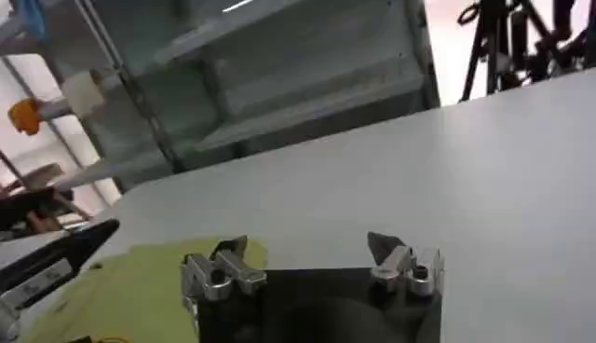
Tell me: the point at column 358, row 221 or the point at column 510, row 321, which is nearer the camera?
point at column 510, row 321

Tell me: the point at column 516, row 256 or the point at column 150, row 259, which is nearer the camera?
point at column 516, row 256

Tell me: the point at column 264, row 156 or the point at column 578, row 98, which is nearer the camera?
point at column 578, row 98

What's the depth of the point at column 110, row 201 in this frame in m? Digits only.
2.492

